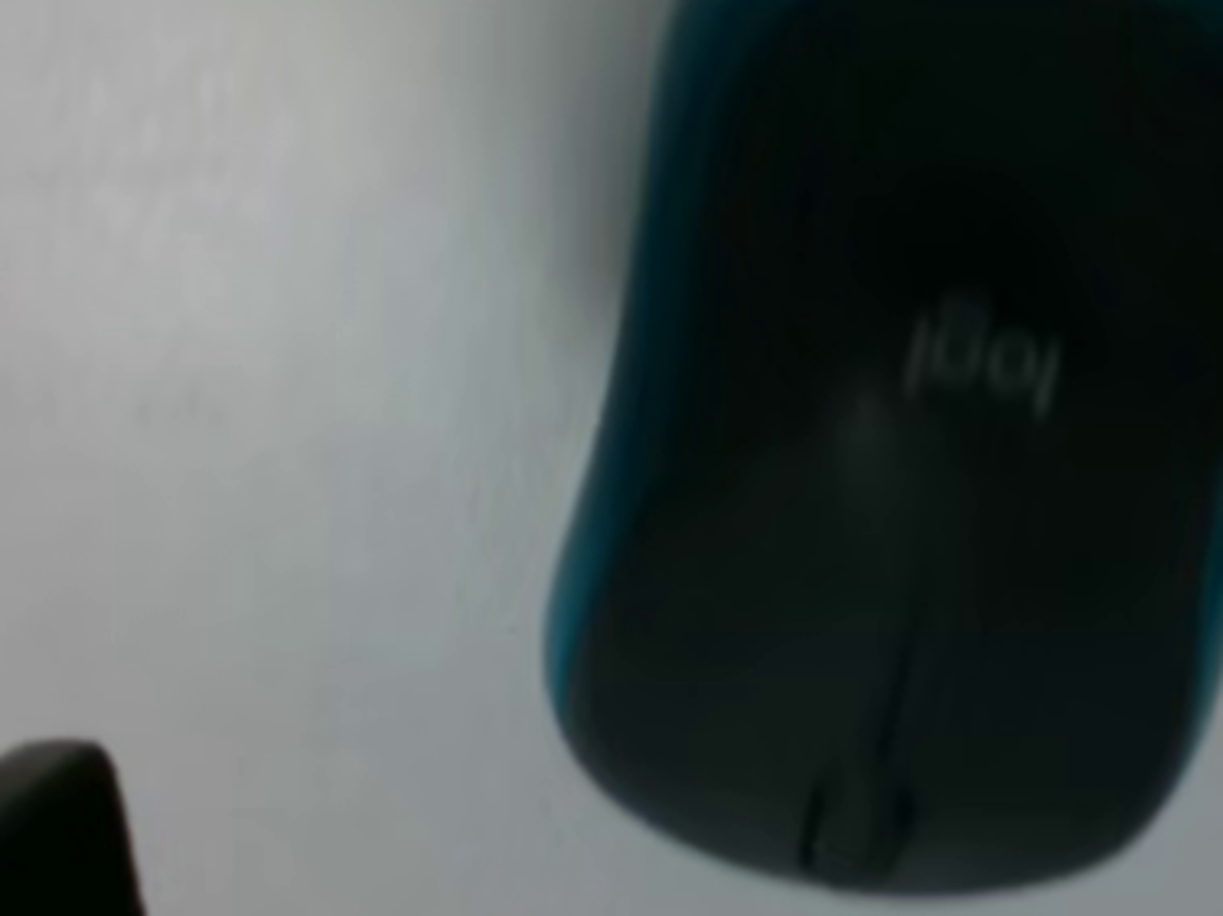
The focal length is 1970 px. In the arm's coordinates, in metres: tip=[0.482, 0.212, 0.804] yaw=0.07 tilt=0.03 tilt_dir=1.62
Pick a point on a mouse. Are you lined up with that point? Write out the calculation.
Mouse: pixel (993, 193)
Spot straight below the gripper: (916, 612)
Error right in the image ≈ 0.005 m
Error up in the image ≈ 0.034 m
Image right, in the arm's axes = (cos(yaw), sin(yaw)) = (cos(0.07), sin(0.07)) = (0.998, 0.070)
Image up, in the arm's axes = (-sin(yaw), cos(yaw)) = (-0.070, 0.998)
Move = error right × image right + error up × image up = 0.005 × (0.998, 0.070) + 0.034 × (-0.070, 0.998) = (0.003, 0.034) m
Goal = tip + move = (0.482, 0.212) + (0.003, 0.034) = (0.485, 0.246) m
Distance to move = √(0.003² + 0.034²) = 0.034 m
Lined up (within 0.02 m)? 0.034 ≥ 0.02, so no
